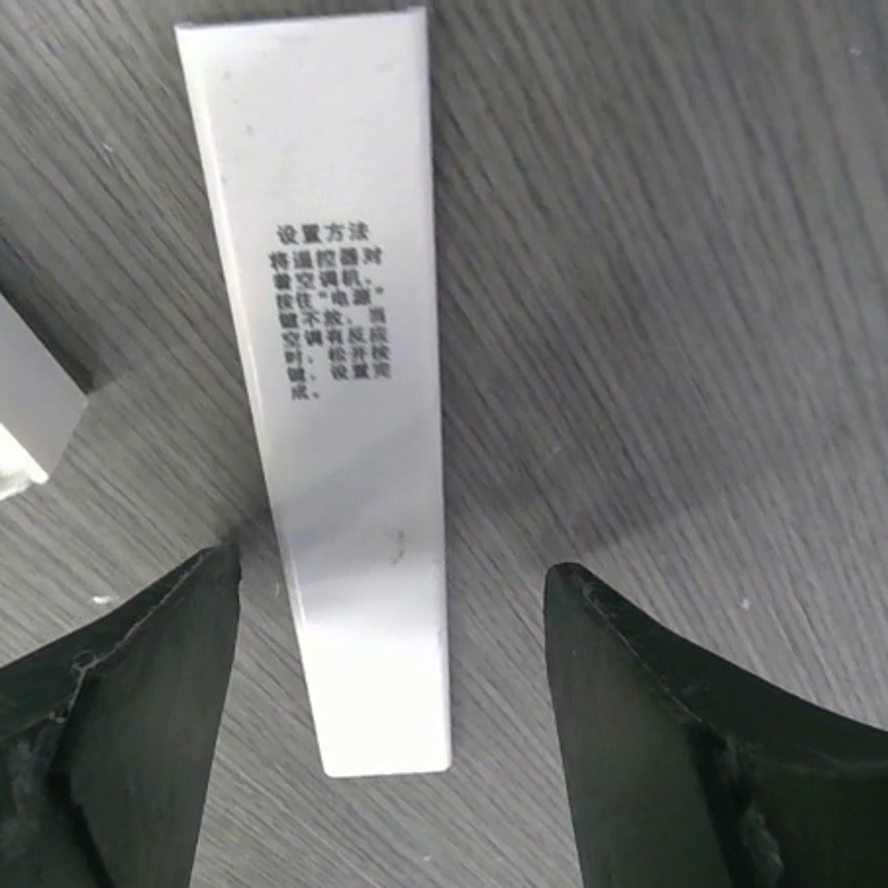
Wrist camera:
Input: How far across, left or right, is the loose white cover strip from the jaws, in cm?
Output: Left 0.4 cm
